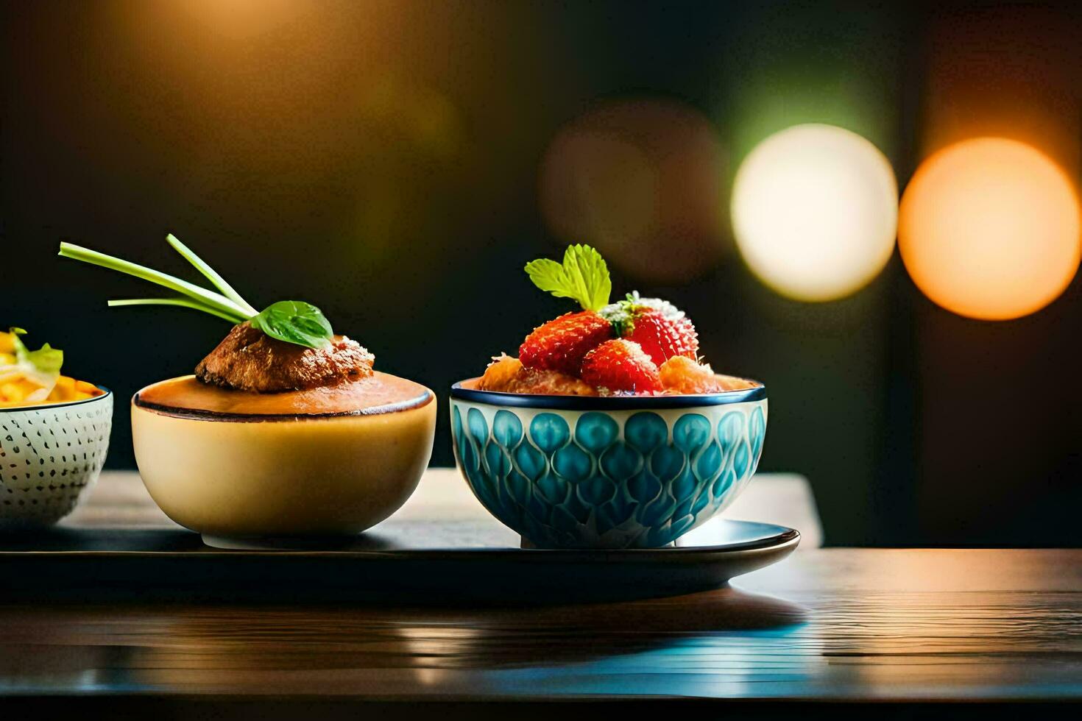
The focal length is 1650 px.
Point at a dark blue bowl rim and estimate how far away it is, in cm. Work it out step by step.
Pixel: (607, 400)
Endpoints: (451, 396), (765, 398)
Size in pixels = √((765 − 451)² + (398 − 396)²) = 314 px
True size ≈ 11.2 cm
Depth = focal length × true size / size in pixels = 1650 × 11.2 / 314 = 58.9 cm
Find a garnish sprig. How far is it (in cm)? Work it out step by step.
Pixel: (213, 303)
Endpoints: (62, 246), (333, 335)
Size in pixels = √((333 − 62)² + (335 − 246)²) = 285 px
True size ≈ 11.1 cm
Depth = focal length × true size / size in pixels = 1650 × 11.1 / 285 = 64.3 cm
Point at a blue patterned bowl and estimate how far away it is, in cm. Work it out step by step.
Pixel: (605, 460)
Endpoints: (458, 463), (757, 460)
Size in pixels = √((757 − 458)² + (463 − 460)²) = 299 px
True size ≈ 10.8 cm
Depth = focal length × true size / size in pixels = 1650 × 10.8 / 299 = 59.6 cm
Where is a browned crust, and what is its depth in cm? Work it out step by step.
Pixel: (280, 362)
Endpoints: (200, 362), (371, 362)
Size in pixels = 371 − 200 = 171 px
True size ≈ 6.5 cm
Depth = focal length × true size / size in pixels = 1650 × 6.5 / 171 = 62.7 cm
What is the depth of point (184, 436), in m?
0.603
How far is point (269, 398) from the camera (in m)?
0.610
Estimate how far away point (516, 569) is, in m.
0.588
